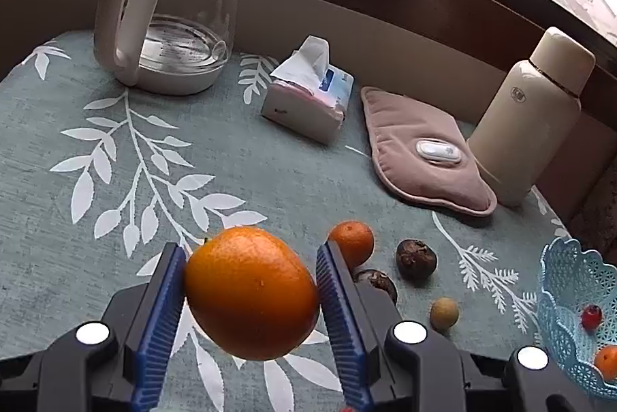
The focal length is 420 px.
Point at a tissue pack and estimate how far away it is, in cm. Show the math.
Location: (306, 100)
Endpoints: (274, 70), (348, 102)
Span in the image = √((348 - 274)² + (102 - 70)²) = 81 px
Physical span ≈ 9.6 cm
Distance from the camera = focal length · physical span / span in the image = 420 · 9.6 / 81 = 49.8 cm
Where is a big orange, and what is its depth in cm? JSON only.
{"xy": [253, 297], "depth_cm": 10.4}
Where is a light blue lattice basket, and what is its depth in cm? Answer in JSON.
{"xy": [575, 279], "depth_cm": 37.3}
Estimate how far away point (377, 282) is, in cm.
30.0
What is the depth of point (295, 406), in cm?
22.6
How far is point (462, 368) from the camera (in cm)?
6.4
